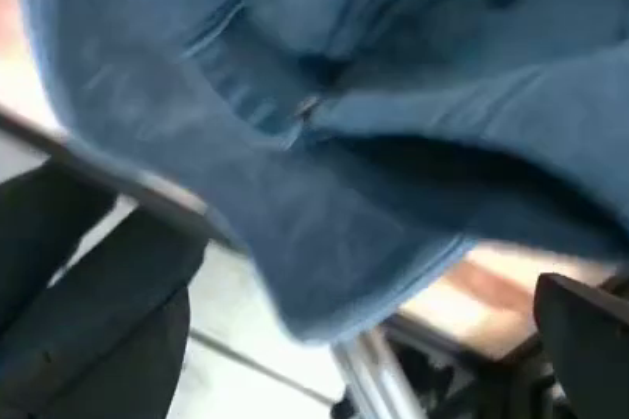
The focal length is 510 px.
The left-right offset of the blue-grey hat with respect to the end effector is 0.6 cm to the right.
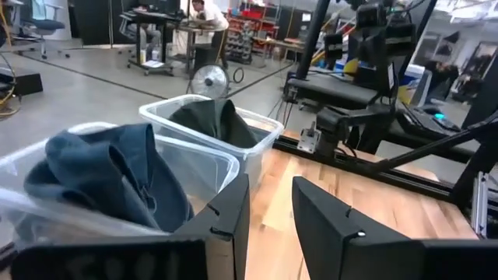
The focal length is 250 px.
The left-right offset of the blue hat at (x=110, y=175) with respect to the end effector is 16.7 cm to the left.
